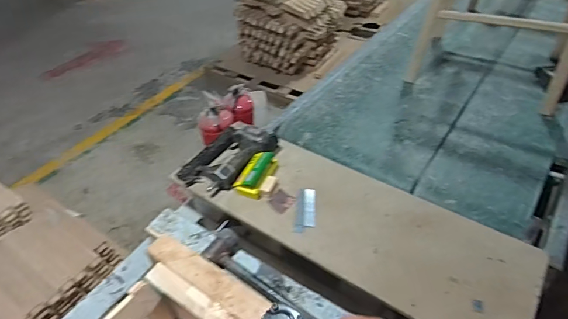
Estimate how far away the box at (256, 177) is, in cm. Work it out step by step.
Edge pixels: (271, 151), (245, 196)
Actual size ≈ 13.0 cm
Apparent size = √((271 − 245)² + (196 − 151)²) = 52 px
Focal length ≈ 380 px
Distance from the camera = focal length × actual size / apparent size = 380 × 13.0 / 52 = 95.0 cm
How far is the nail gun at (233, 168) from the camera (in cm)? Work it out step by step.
Edge pixels: (188, 186), (257, 127)
Actual size ≈ 24.0 cm
Apparent size = √((257 − 188)² + (186 − 127)²) = 91 px
Distance from the camera = focal length × actual size / apparent size = 380 × 24.0 / 91 = 100.2 cm
